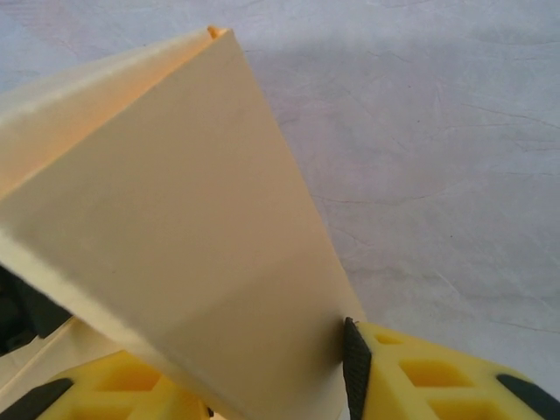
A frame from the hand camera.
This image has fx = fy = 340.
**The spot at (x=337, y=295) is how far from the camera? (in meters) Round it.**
Approximately 0.11 m.

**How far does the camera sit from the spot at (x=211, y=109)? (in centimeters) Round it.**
It's roughly 7 cm from the lens.

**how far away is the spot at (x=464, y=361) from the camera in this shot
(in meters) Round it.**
Estimated at 0.07 m.

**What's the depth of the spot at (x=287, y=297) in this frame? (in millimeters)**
That's 84 mm.

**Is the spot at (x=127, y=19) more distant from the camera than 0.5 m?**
Nope.

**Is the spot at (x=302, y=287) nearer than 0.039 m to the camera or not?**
Nope.

